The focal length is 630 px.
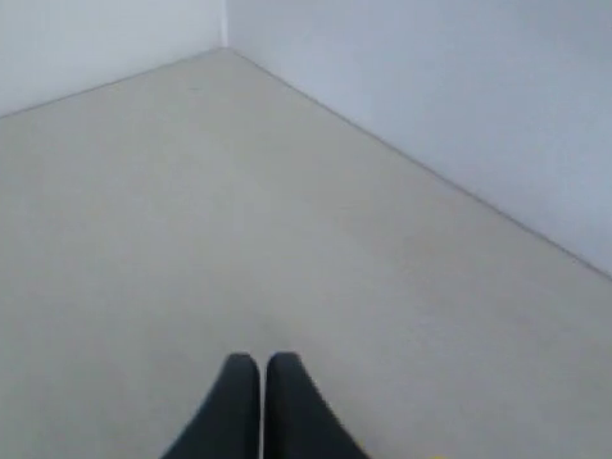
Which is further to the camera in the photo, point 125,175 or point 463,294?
point 125,175

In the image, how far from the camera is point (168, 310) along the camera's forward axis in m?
0.401

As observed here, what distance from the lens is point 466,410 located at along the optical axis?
34.3cm

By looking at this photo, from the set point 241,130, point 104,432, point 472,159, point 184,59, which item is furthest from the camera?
point 184,59

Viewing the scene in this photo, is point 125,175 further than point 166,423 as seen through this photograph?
Yes

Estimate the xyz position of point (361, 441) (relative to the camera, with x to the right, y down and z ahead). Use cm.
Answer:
(2.8, 10.9, 32.8)

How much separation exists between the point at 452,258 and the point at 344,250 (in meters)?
0.073

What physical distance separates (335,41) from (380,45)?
0.060 m

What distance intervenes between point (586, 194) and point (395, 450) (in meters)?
0.208

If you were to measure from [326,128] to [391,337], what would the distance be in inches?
10.12

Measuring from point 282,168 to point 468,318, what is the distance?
21.0 cm

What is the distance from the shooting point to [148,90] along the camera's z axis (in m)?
0.656

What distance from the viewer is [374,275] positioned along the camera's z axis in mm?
426

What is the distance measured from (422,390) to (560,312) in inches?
4.25

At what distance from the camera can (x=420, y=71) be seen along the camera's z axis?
49.1 centimetres

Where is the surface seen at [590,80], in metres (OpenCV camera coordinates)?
(0.165, -0.087, 0.382)

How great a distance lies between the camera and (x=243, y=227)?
469 mm

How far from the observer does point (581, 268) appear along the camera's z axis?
1.406ft

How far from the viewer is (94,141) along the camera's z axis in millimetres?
574

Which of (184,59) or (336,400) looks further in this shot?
(184,59)

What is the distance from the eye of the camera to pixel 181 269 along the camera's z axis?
0.433m

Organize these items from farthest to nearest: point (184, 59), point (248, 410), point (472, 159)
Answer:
1. point (184, 59)
2. point (472, 159)
3. point (248, 410)

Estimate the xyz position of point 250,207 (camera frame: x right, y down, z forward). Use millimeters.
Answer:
(-43, -17, 489)
